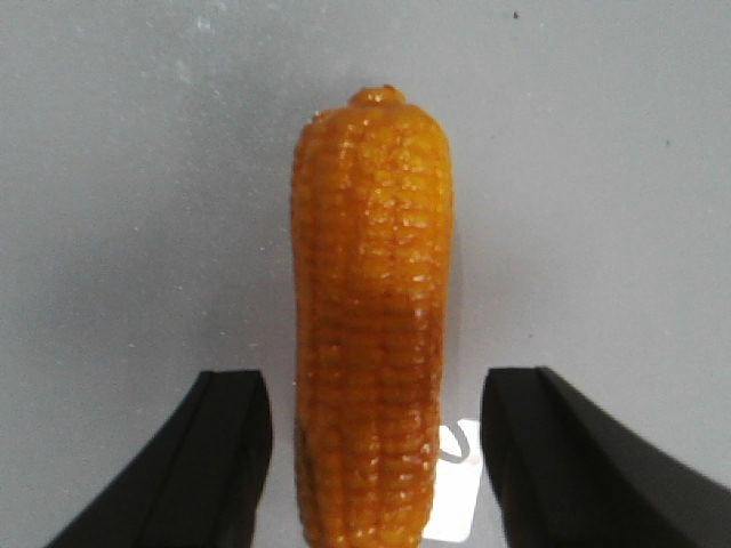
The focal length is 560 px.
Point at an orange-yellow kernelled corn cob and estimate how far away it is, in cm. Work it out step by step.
Pixel: (371, 179)
Endpoints: (297, 316), (443, 316)
Size in pixels = 443 - 297 = 146 px
True size: about 3.6 cm
Depth = focal length * true size / size in pixels = 560 * 3.6 / 146 = 13.8 cm
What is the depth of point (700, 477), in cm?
7.5
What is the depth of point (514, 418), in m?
0.10
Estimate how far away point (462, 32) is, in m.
0.18
